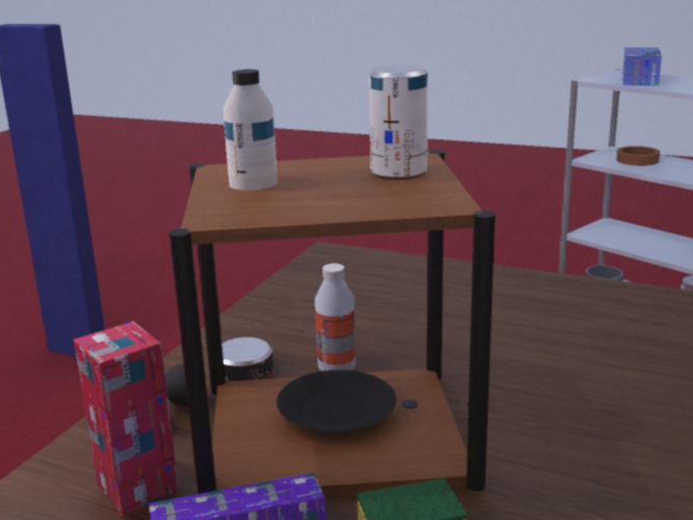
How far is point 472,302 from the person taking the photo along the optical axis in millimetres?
900

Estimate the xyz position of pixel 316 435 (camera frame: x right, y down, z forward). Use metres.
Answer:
(-0.038, 0.220, 1.066)

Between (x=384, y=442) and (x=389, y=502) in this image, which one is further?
(x=384, y=442)

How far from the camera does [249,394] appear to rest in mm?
1163

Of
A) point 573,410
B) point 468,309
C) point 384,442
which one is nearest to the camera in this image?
point 384,442

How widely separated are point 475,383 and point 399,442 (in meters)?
0.17

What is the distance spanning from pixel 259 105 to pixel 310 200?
0.400 ft

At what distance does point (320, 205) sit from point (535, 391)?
46.1 cm

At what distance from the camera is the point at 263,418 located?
1.11 meters

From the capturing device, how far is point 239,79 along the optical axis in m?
0.94

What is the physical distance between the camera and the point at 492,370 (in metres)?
1.24

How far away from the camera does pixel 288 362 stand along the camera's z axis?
1275mm

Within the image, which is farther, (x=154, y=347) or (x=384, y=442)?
(x=384, y=442)

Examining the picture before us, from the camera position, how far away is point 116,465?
36.45 inches

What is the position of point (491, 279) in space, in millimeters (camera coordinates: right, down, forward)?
(149, 20, 887)

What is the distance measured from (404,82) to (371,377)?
42.0 centimetres

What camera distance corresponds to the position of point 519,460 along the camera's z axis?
103.4 centimetres
